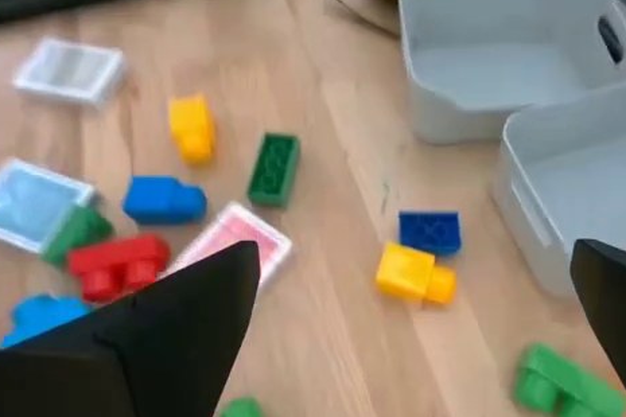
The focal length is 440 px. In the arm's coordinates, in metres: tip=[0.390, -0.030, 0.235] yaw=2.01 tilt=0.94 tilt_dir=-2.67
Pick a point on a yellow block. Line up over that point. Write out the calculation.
Yellow block: pixel (191, 121)
Spot straight below the gripper: (402, 392)
Offset right in the image ≈ -0.180 m
Offset up in the image ≈ 0.214 m
Image right, in the arm's axes = (cos(yaw), sin(yaw)) = (cos(2.01), sin(2.01)) = (-0.425, 0.905)
Image up, in the arm's axes = (-sin(yaw), cos(yaw)) = (-0.905, -0.425)
Move = offset right · image right + offset up · image up = -0.180 · (-0.425, 0.905) + 0.214 · (-0.905, -0.425) = (-0.117, -0.254) m
New position = tip + move = (0.390, -0.030) + (-0.117, -0.254) = (0.273, -0.284) m
Distance to move = √((-0.117)² + (-0.254)²) = 0.280 m
Lined up before moving (within 0.02 m)? 0.280 ≥ 0.02, so no
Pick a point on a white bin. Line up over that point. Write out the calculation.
White bin: pixel (506, 51)
Spot straight below the gripper: (402, 392)
Offset right in the image ≈ 0.124 m
Offset up in the image ≈ 0.333 m
Image right, in the arm's axes = (cos(yaw), sin(yaw)) = (cos(2.01), sin(2.01)) = (-0.425, 0.905)
Image up, in the arm's axes = (-sin(yaw), cos(yaw)) = (-0.905, -0.425)
Move = offset right · image right + offset up · image up = 0.124 · (-0.425, 0.905) + 0.333 · (-0.905, -0.425) = (-0.354, -0.029) m
New position = tip + move = (0.390, -0.030) + (-0.354, -0.029) = (0.036, -0.059) m
Distance to move = √((-0.354)² + (-0.029)²) = 0.355 m
Lined up before moving (within 0.02 m)? 0.355 ≥ 0.02, so no
